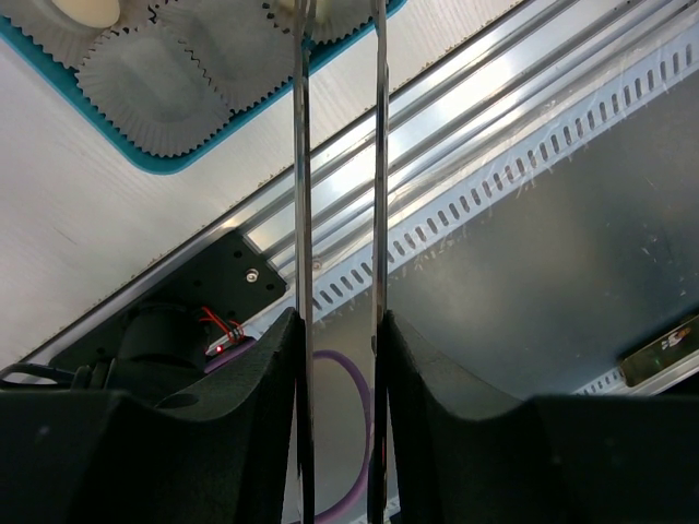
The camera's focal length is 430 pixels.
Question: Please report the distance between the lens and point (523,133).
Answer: 34.0 centimetres

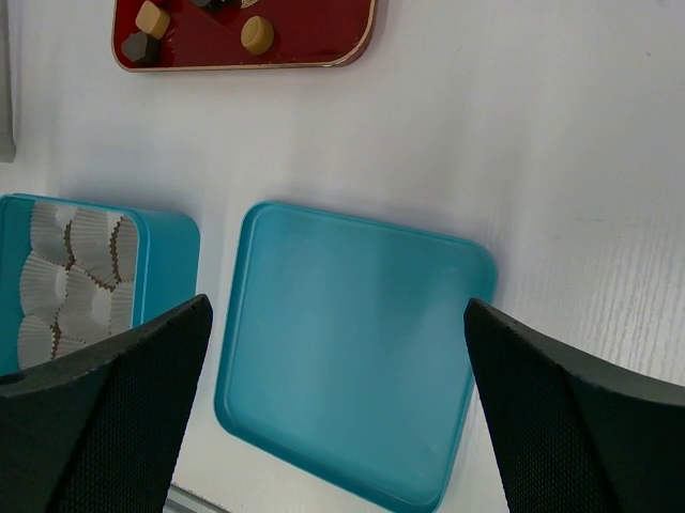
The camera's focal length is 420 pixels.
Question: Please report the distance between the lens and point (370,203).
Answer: 28.7 centimetres

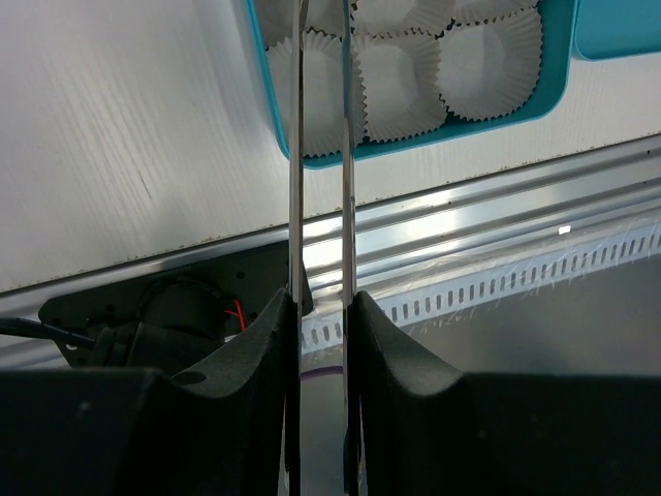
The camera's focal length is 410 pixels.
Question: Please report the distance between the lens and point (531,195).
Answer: 35.2 centimetres

